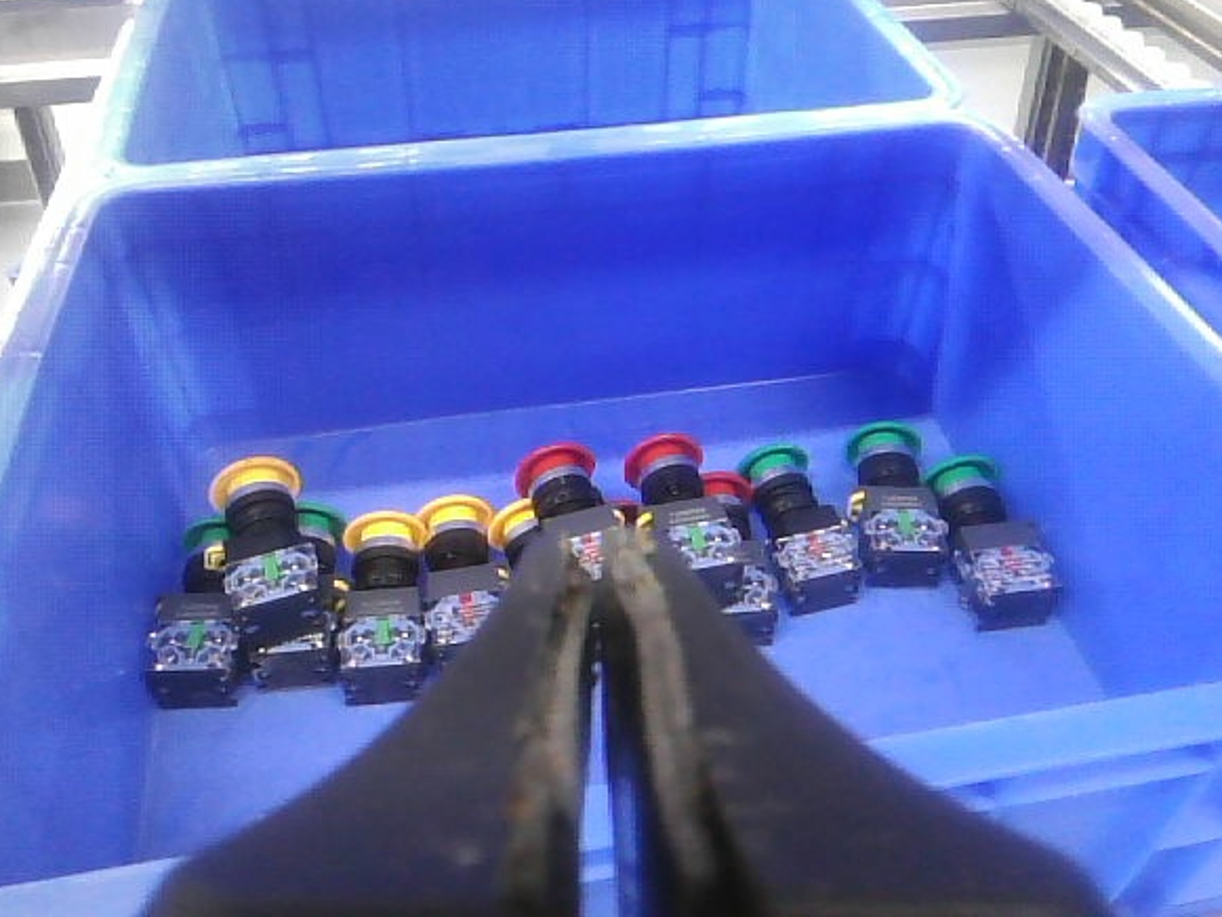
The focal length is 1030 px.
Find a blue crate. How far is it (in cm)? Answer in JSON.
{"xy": [276, 45], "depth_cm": 73.9}
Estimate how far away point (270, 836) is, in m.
0.064
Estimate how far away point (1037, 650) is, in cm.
45.7
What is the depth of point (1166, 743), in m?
0.258
